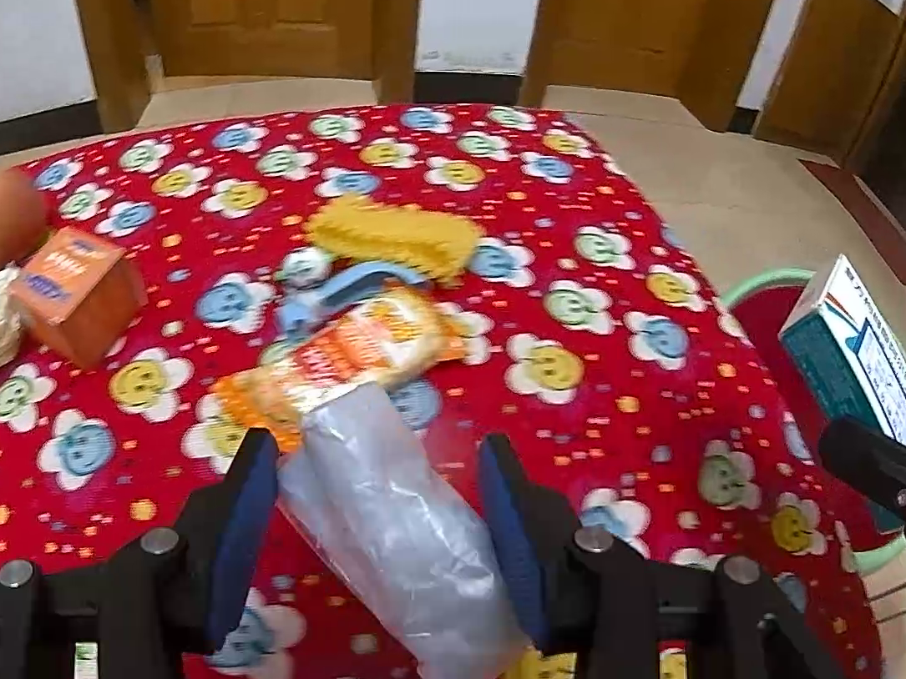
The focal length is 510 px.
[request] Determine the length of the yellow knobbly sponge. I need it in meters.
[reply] roughly 0.081 m
